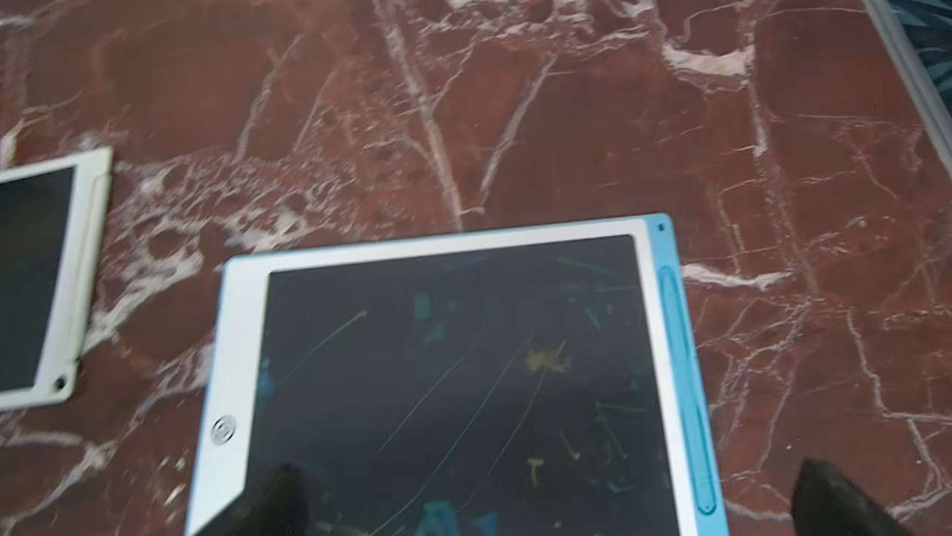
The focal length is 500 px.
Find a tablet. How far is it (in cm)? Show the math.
Pixel: (471, 380)
Opposite edges: (198, 454), (705, 402)
Span in the image = √((705 − 198)² + (454 − 402)²) = 510 px
Actual span ≈ 28.6 cm
Depth = focal length × actual span / span in the image = 500 × 28.6 / 510 = 28.0 cm
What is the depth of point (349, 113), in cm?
36.4
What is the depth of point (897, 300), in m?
0.30
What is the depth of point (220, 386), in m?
0.30
